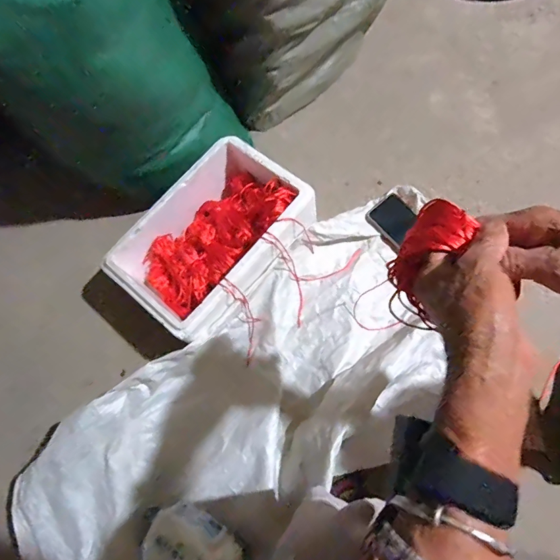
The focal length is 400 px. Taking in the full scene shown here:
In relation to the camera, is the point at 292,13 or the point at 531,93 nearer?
the point at 292,13

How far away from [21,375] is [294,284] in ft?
2.535

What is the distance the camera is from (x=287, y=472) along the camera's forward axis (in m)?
0.648

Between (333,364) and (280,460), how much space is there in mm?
187

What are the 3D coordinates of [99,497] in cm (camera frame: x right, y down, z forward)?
(-31.2, 37.7, 68.2)

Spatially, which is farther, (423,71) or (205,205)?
(423,71)

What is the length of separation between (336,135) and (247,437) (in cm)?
68.4

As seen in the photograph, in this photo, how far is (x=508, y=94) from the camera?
2.911 feet

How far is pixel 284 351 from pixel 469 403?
550 mm

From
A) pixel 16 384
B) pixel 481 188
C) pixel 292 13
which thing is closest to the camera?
pixel 292 13

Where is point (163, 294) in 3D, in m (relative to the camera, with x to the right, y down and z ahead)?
(-0.224, 0.028, 0.767)

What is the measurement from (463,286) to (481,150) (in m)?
0.774

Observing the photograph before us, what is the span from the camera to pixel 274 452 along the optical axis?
2.176 feet

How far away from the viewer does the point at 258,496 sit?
0.649 metres

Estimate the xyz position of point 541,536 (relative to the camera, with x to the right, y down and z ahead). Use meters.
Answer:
(0.416, 0.407, 0.608)

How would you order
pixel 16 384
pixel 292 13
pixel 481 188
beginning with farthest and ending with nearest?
pixel 16 384
pixel 481 188
pixel 292 13

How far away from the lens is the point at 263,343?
738 mm

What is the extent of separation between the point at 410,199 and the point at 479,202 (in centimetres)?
17.5

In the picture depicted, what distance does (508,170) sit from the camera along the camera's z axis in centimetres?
86.4

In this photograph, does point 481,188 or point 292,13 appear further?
point 481,188

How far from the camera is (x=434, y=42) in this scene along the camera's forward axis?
36.33 inches

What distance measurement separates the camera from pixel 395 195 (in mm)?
814

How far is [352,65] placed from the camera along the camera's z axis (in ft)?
3.017
